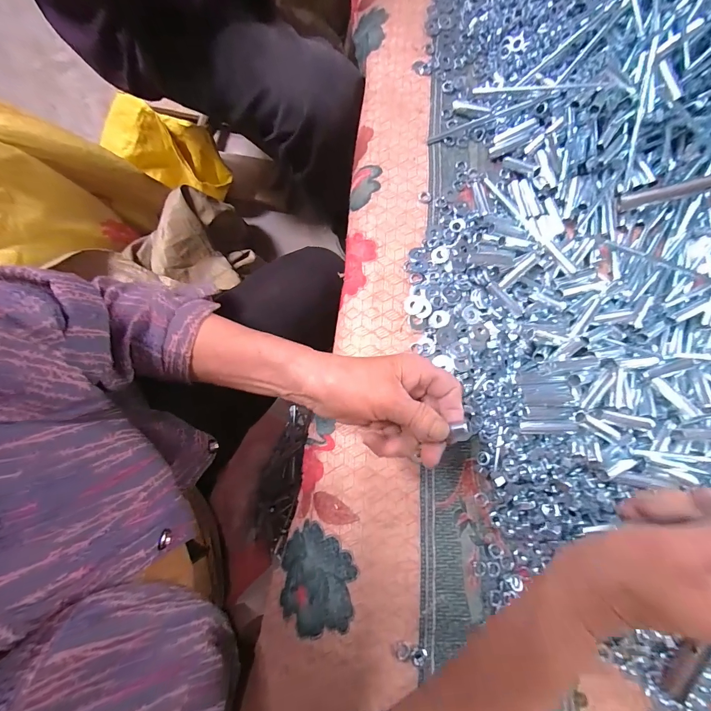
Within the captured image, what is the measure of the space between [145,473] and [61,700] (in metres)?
0.13

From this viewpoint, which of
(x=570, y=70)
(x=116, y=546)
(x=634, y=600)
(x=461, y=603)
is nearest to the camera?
(x=634, y=600)

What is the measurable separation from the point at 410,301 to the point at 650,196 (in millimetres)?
276

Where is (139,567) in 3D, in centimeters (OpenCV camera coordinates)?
(-15.1, 14.8, 24.2)

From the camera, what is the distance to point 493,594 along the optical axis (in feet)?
1.00

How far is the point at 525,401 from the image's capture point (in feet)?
0.97

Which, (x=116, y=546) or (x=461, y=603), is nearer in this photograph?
(x=116, y=546)

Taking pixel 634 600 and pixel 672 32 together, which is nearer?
pixel 634 600

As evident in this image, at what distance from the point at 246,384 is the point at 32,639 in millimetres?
182

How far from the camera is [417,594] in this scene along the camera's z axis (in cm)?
30.1

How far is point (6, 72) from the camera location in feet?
3.19

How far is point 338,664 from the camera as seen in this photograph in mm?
288

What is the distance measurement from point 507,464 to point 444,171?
0.31 metres

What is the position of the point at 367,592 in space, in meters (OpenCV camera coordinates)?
(0.010, 0.205, 0.296)

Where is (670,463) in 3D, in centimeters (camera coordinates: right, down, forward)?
(25.7, 8.8, 27.5)

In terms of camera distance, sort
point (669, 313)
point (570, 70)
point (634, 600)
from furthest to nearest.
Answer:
point (570, 70), point (669, 313), point (634, 600)

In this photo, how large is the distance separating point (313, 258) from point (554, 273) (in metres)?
0.26

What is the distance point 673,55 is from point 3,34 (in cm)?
155.5

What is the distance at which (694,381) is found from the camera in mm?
323

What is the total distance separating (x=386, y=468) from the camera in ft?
1.05

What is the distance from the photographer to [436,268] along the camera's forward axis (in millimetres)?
348

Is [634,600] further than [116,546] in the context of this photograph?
No

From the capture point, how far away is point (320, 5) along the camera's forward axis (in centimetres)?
61.9
